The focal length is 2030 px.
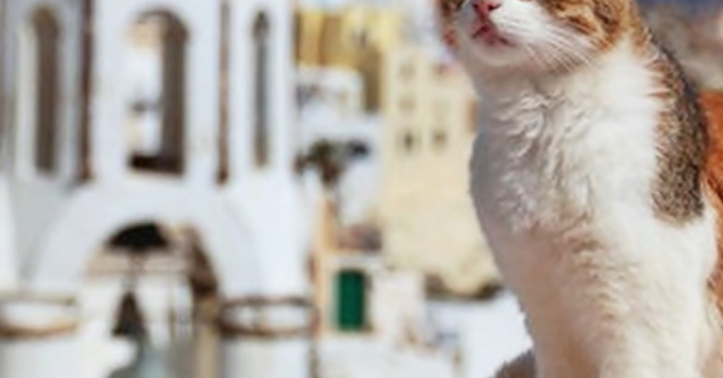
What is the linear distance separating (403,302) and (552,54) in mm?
17140

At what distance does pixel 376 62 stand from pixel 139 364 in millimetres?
21746

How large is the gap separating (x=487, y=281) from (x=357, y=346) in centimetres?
827

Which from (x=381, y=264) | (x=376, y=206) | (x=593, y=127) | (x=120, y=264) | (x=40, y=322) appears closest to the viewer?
(x=593, y=127)

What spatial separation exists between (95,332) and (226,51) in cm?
235

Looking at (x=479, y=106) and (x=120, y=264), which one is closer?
(x=479, y=106)

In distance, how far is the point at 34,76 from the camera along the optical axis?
411 inches

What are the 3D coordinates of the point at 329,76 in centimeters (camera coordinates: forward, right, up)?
(3166, -50, 175)

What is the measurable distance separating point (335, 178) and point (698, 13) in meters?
4.93

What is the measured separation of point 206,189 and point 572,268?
805 cm

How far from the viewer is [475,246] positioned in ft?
95.4

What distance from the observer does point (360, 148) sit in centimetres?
2884

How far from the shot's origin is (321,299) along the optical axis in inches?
758

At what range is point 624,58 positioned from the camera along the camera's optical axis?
8.32ft

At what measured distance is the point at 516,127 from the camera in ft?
8.24

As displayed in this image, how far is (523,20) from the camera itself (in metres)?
2.44

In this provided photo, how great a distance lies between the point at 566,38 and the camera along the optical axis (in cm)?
247

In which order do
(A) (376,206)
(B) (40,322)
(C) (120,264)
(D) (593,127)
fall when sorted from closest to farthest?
(D) (593,127), (B) (40,322), (C) (120,264), (A) (376,206)

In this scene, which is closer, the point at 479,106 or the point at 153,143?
the point at 479,106

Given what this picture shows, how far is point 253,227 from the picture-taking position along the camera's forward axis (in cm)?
1052

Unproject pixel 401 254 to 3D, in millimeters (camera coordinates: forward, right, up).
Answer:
(27871, 550, -901)

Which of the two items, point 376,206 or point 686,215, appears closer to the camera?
point 686,215

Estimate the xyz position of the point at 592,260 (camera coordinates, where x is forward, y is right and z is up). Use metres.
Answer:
(2.51, 0.28, -0.09)
